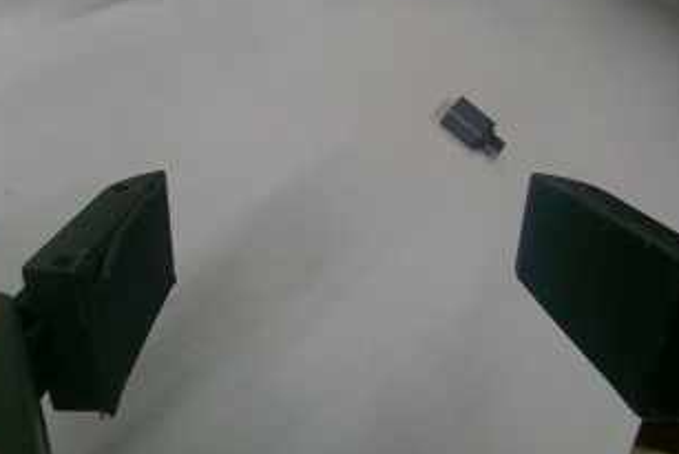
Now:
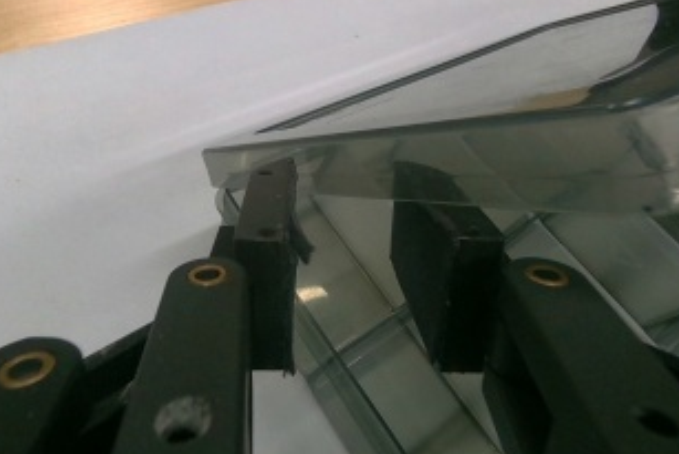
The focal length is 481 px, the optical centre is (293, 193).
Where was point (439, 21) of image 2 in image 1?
out of view
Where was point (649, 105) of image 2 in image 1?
moved
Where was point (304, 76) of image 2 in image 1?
out of view
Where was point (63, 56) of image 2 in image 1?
out of view
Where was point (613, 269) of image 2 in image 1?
out of view
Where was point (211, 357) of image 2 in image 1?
on the gripper
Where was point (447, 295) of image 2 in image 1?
on the gripper
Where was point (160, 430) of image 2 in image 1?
on the gripper
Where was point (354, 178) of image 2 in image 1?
moved
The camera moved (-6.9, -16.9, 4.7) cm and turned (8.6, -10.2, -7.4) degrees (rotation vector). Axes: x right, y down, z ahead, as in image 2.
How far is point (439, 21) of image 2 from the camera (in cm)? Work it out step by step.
In image 1: out of view, so can't triangulate
Depth by eye ≈ 30.7 cm
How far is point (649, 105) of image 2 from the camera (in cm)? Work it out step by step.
In image 1: it moved, so can't triangulate
Depth by eye ≈ 5.5 cm
